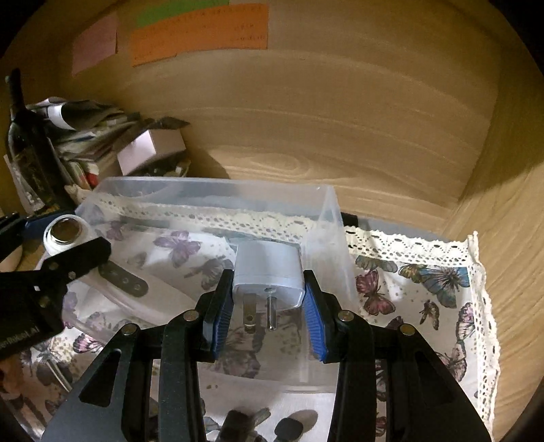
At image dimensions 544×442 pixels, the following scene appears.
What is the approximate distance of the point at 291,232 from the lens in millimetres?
235

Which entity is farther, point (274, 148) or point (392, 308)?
point (274, 148)

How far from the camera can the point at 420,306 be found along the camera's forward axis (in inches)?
6.59

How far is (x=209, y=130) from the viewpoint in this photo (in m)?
0.26

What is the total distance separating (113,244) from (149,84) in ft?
0.74

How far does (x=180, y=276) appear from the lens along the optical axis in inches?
7.55

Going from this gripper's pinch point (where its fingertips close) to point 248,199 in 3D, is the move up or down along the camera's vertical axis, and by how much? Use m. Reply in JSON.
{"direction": "up", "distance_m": 0.062}

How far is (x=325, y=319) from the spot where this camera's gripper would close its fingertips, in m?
0.06

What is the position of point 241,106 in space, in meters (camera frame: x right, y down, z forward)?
(-0.030, -0.145, 0.226)

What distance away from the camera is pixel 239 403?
0.11 m

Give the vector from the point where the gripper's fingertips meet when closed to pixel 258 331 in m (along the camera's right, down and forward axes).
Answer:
(-0.008, 0.051, 0.029)

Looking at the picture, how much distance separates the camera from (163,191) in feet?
0.66

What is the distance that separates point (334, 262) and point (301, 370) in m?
0.09

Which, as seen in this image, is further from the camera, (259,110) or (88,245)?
(259,110)

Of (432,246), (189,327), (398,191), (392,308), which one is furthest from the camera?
(398,191)

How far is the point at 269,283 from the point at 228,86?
230 millimetres

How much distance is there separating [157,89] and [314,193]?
255mm

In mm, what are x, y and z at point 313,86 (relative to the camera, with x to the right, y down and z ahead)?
(53, -154, 193)

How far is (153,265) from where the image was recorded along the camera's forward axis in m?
0.20

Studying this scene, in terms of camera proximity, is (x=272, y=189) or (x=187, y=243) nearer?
(x=272, y=189)

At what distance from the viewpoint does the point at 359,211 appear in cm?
28.9

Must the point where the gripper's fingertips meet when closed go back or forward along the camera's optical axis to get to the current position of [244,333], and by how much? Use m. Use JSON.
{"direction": "forward", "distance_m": 0.027}

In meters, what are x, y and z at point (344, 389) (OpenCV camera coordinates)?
(0.022, 0.046, 0.043)

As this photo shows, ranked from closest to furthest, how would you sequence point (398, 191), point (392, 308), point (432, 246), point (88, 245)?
point (88, 245) < point (392, 308) < point (432, 246) < point (398, 191)

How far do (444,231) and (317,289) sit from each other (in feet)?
1.03

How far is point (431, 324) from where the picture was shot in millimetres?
151

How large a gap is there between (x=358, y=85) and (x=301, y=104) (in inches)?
2.82
